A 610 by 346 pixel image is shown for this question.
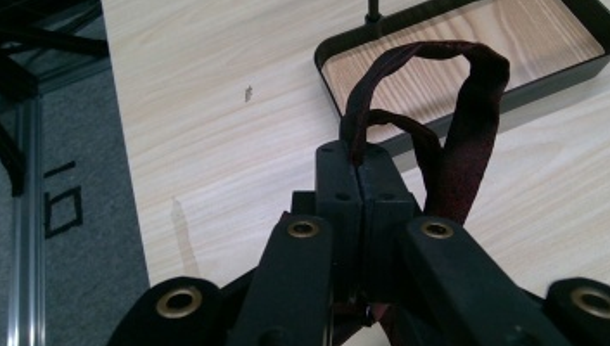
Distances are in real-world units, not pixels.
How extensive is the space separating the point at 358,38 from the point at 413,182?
122 millimetres

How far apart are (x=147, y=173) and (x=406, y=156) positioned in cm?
20.3

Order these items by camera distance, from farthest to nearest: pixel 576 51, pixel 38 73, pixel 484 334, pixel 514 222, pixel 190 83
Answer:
pixel 38 73 → pixel 190 83 → pixel 576 51 → pixel 514 222 → pixel 484 334

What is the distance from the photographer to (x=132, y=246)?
3.248 feet

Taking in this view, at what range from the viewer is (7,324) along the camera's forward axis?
3.212 ft

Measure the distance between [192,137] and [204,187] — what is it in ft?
0.16

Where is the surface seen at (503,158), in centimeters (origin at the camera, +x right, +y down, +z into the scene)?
(13.8, -1.0, 25.3)

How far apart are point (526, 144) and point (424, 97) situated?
7.8cm

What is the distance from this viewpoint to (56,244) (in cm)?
104.4

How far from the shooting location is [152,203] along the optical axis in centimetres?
29.4

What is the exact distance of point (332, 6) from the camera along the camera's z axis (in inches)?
13.31

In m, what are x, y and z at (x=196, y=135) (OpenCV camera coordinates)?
(-0.088, -0.030, 0.311)

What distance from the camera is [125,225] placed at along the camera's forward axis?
1018 mm

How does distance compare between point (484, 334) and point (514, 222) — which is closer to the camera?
point (484, 334)

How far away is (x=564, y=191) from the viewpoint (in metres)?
0.24

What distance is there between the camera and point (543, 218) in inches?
9.15

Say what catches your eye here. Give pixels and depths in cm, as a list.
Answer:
- tray (562, 64): 26.0 cm

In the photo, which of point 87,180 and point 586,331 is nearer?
point 586,331
